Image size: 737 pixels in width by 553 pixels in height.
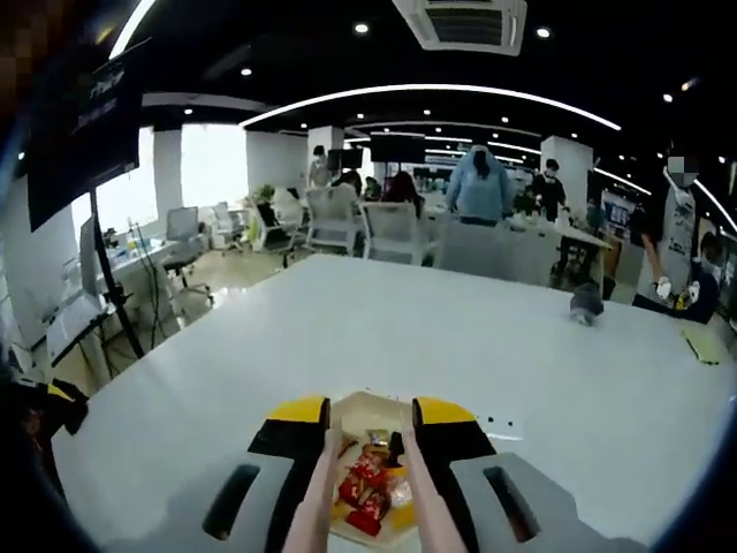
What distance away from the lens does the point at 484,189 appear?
1.820 metres

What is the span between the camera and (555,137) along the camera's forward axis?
3286mm

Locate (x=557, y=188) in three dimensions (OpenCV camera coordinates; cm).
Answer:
(275.0, -144.3, 264.1)

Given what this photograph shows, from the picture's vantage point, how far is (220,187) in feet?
13.486

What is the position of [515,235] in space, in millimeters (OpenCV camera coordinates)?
(567, -198, 841)

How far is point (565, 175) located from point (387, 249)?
461.2 centimetres

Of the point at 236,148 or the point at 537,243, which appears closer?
the point at 537,243

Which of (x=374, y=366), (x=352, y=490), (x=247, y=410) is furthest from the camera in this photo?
(x=374, y=366)

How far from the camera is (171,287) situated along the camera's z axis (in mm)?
1475

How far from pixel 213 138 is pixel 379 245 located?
466.9 cm

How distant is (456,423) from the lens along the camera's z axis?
0.079 m

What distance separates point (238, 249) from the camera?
376.6 cm

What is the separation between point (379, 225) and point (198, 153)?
4428mm

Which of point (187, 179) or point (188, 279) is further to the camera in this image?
point (187, 179)

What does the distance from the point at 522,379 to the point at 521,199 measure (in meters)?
2.741

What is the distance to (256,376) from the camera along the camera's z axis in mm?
376

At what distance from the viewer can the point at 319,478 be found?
0.048 metres
